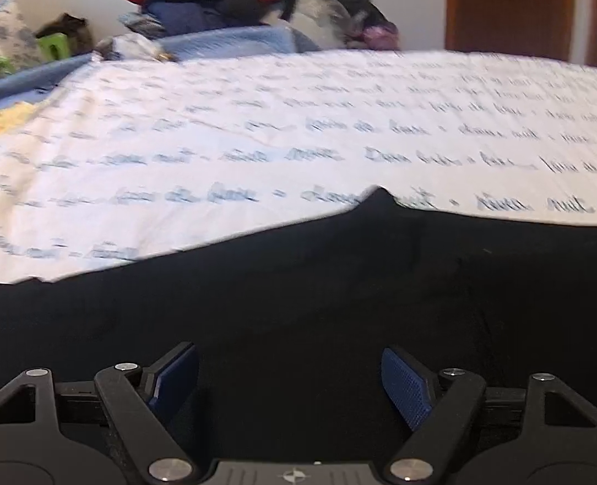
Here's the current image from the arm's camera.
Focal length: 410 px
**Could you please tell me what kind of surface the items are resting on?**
A bed

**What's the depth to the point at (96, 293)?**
Approximately 22.3 cm.

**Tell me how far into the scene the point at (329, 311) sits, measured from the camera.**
The camera is 20.2 cm from the point at (329, 311).

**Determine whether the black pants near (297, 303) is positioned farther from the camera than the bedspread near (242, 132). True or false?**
false

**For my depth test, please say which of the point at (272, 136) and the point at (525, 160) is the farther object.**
Probably the point at (272, 136).

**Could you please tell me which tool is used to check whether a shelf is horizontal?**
A spirit level

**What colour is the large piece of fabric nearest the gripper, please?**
Black

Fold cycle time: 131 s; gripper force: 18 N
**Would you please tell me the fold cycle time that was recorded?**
131 s

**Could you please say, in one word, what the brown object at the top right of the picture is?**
Door

